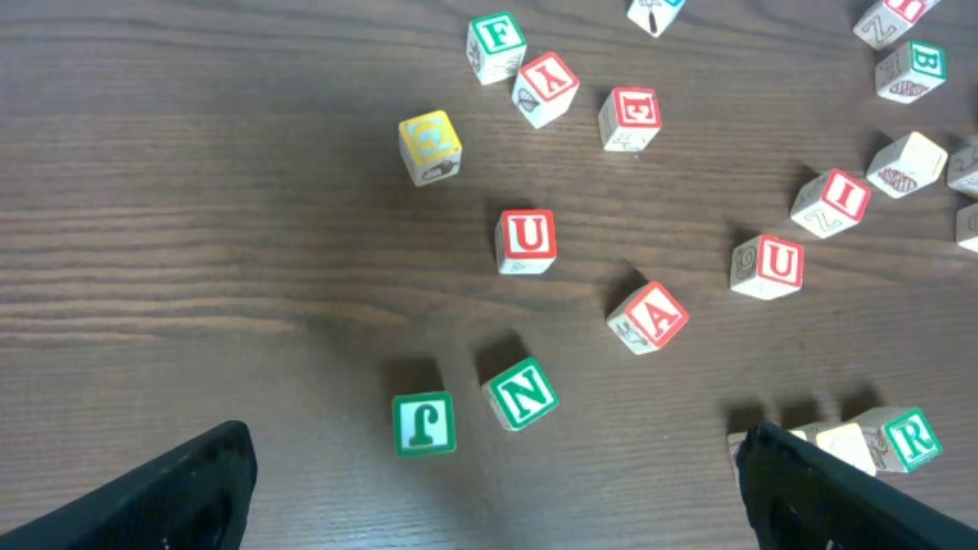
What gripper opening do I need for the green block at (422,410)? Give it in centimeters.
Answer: Roughly 2.9 cm.
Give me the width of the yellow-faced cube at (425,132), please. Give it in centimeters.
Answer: About 3.5 cm across.
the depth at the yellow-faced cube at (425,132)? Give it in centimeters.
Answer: It's roughly 29.7 cm from the lens.
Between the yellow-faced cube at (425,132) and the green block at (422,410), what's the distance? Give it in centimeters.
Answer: Best guess: 16.0 cm.
